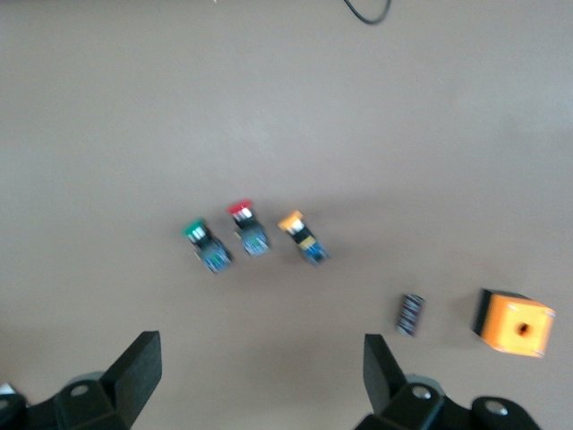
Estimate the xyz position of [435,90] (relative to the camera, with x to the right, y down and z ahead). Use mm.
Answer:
(220, -189, 516)

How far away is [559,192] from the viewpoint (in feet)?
1.801

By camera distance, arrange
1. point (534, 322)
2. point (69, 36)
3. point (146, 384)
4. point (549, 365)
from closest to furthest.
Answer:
point (146, 384), point (69, 36), point (534, 322), point (549, 365)

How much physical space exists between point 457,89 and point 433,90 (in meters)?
0.036

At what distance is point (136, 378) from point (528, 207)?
0.616 meters

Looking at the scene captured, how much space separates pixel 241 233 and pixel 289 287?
0.120 metres

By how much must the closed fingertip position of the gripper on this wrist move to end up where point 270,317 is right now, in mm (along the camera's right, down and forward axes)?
(-18, 103, 392)

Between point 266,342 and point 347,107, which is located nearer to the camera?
point 347,107

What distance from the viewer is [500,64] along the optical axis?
515 millimetres

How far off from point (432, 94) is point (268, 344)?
46.6 cm

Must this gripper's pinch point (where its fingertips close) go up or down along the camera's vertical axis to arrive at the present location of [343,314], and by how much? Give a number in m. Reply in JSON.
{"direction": "down", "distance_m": 0.100}

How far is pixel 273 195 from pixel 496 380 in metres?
0.499

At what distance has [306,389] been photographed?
1.896ft

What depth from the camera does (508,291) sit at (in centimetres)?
57.0

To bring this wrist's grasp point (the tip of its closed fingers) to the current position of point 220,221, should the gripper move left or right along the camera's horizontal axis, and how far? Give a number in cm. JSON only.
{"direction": "left", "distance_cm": 9.3}

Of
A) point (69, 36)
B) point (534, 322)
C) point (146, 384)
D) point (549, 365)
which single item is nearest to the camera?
point (146, 384)

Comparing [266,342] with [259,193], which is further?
[266,342]

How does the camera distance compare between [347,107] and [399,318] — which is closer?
[347,107]

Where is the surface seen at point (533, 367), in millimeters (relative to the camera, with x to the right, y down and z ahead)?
(422, 261, 593)

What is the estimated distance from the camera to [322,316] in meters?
0.560

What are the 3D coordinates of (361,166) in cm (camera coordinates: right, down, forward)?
(11.0, -7.6, 52.7)

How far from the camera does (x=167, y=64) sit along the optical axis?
493mm

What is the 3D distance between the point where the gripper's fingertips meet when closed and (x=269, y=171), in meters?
0.380

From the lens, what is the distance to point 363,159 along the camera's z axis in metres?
0.526

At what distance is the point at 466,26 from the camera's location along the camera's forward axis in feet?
1.657

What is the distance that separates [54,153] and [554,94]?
75.7cm

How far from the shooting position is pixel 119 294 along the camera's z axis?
53.8cm
